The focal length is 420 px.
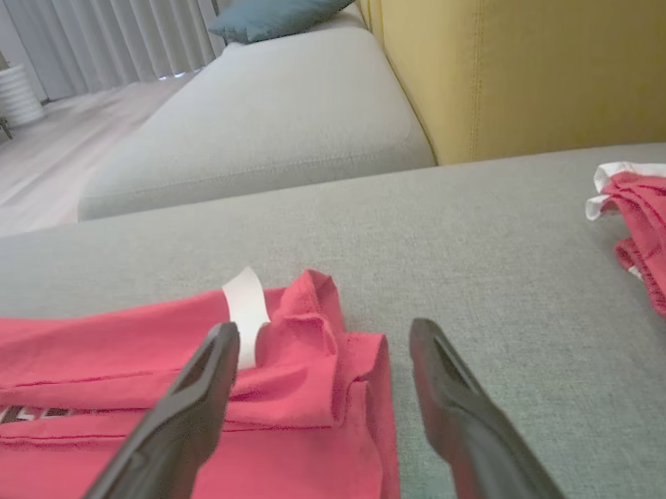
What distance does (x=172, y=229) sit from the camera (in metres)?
0.39

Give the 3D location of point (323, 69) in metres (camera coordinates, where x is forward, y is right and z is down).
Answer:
(0.950, -0.021, -0.381)

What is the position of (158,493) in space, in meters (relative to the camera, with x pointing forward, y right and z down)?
(0.061, -0.027, 0.038)

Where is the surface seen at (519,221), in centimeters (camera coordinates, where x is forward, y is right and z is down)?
(31.1, 13.3, -2.0)

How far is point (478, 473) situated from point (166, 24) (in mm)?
4037

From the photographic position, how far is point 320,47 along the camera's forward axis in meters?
1.20

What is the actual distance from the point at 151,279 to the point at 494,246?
247mm

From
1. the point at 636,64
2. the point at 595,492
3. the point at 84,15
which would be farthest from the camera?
the point at 84,15

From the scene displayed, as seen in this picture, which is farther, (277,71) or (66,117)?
(66,117)

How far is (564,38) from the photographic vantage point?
0.47 m

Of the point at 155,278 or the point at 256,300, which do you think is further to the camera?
the point at 155,278

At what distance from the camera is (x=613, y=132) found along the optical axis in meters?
0.52

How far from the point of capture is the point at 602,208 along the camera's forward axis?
25.8 cm

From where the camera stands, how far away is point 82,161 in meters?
2.04

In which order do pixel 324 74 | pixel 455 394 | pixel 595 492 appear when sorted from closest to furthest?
pixel 455 394
pixel 595 492
pixel 324 74

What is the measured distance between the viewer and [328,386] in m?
0.16

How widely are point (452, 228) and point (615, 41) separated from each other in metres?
0.33

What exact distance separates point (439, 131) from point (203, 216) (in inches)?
14.82

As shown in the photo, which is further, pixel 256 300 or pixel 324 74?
pixel 324 74

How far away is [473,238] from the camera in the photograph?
0.30 metres

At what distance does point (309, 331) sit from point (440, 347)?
0.11m

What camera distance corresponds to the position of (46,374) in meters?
0.22

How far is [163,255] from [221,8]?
3.63 metres
